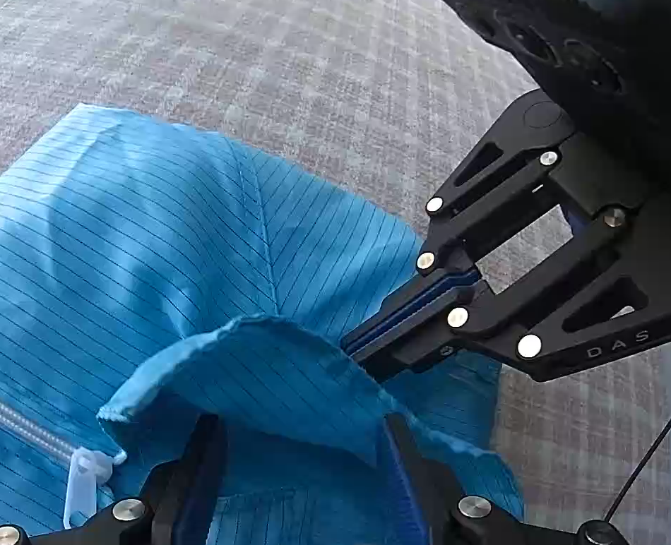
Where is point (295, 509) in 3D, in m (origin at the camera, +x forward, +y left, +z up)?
(0.114, 0.011, -0.069)

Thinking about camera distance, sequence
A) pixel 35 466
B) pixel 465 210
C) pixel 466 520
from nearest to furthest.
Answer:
pixel 466 520 → pixel 35 466 → pixel 465 210

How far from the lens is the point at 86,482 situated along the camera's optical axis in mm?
92

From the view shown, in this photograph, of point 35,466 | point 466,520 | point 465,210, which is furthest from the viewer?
point 465,210

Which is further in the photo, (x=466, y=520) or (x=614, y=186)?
(x=614, y=186)

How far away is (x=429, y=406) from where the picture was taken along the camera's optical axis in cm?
14.7

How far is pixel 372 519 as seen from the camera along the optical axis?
0.397 feet

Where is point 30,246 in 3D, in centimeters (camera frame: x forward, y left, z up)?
(11.4, 9.6, 1.0)

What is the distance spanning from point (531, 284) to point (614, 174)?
39 millimetres

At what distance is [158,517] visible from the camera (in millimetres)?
60

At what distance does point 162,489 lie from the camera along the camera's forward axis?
6.8 centimetres

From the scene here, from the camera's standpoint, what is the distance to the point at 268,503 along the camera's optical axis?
0.111 metres

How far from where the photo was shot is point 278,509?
0.112m

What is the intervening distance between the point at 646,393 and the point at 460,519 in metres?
0.253

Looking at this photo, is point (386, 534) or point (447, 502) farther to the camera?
point (386, 534)

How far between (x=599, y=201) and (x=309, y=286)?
9.9cm

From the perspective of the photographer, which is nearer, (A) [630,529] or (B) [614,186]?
(B) [614,186]

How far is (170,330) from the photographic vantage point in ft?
0.405

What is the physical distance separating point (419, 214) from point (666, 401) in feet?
0.764

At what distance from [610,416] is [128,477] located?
24.3 centimetres

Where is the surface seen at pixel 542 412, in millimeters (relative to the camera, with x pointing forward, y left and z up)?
(186, -101, -65)

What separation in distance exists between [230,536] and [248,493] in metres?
0.014

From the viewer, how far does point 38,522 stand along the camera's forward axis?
0.083 meters
